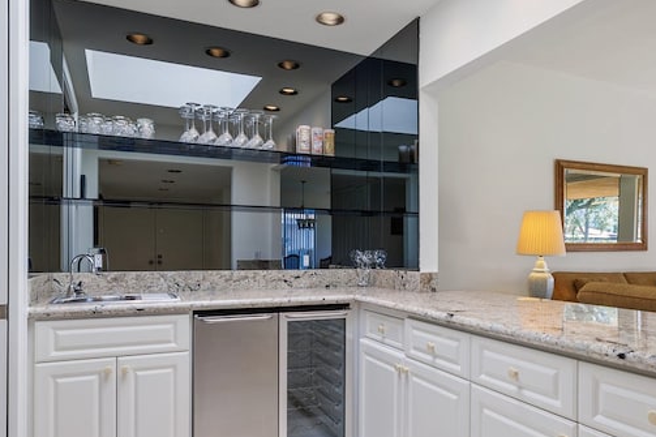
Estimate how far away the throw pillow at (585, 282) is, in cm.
420.3
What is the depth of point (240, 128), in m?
3.092
